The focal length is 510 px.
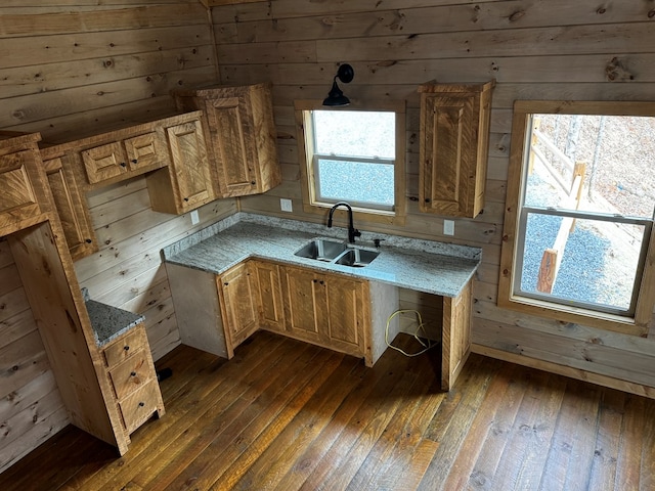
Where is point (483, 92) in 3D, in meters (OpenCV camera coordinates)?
(0.89, -0.87, 2.91)

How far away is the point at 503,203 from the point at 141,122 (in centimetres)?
239

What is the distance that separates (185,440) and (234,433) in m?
0.30

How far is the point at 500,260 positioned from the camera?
343 cm

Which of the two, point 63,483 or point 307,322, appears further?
point 307,322

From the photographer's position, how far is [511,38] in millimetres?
2930

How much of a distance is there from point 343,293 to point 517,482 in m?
1.57

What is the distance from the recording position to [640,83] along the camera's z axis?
2.68 meters

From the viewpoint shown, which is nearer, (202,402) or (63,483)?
(63,483)

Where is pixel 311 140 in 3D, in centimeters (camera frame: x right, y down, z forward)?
(-12, -81, 394)

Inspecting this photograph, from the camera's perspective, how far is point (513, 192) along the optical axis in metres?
3.21

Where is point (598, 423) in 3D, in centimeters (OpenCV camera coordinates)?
(164, 108, 309)

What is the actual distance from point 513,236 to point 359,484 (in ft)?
5.89

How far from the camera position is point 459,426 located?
3.15 meters

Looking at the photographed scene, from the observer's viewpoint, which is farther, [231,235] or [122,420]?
[231,235]

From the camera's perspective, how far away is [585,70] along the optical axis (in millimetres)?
2787

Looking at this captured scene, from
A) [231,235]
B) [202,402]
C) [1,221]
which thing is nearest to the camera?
[1,221]

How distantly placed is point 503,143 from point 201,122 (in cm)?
205

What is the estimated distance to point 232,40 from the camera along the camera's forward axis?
3.90 metres

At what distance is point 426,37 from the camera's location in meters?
3.18

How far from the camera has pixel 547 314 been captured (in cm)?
339

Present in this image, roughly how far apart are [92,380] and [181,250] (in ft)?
4.22

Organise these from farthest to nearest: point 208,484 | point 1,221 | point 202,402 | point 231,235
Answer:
1. point 231,235
2. point 202,402
3. point 208,484
4. point 1,221
